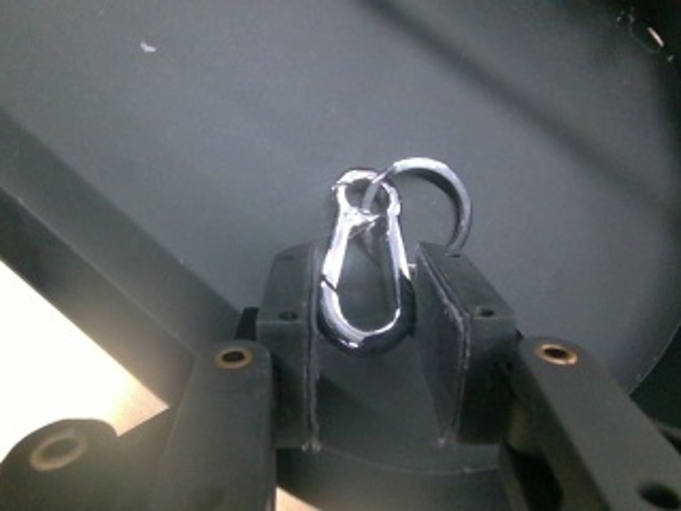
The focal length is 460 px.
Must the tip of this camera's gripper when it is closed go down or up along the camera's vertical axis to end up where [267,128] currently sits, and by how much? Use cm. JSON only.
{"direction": "up", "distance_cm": 4.1}

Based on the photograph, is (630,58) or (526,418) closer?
(526,418)

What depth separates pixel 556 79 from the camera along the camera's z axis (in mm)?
129

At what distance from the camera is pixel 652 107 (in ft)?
0.42

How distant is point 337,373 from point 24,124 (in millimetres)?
111

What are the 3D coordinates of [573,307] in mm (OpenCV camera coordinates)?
(64, 14, 129)

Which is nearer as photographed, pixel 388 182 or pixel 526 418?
pixel 526 418

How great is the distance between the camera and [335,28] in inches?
5.02

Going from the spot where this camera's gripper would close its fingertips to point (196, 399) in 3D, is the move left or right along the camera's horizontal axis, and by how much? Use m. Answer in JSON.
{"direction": "left", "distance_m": 0.024}

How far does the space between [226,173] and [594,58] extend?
0.11m

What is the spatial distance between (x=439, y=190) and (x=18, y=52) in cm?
12.4

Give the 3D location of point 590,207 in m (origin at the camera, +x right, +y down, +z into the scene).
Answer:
(0.069, -0.013, 0.129)

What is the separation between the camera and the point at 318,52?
12.7 cm

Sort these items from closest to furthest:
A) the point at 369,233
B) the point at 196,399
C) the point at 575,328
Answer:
the point at 196,399, the point at 369,233, the point at 575,328

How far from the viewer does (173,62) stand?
12.6 centimetres

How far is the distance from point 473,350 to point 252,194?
0.08m

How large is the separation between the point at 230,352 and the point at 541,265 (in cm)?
9.2

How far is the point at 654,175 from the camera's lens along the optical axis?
129 mm

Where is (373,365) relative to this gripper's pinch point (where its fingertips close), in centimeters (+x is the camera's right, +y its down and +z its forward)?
(0.4, 2.2, 0.8)

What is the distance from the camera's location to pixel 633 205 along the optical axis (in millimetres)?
129

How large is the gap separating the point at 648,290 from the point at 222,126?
0.411 ft

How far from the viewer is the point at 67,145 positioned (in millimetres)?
126

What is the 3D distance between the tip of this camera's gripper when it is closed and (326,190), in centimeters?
2.7

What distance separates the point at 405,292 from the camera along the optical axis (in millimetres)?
103

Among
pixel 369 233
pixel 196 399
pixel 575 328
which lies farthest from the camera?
pixel 575 328

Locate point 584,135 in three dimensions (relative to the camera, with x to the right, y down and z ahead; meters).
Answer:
(0.067, -0.033, 0.129)

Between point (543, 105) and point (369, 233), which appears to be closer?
point (369, 233)
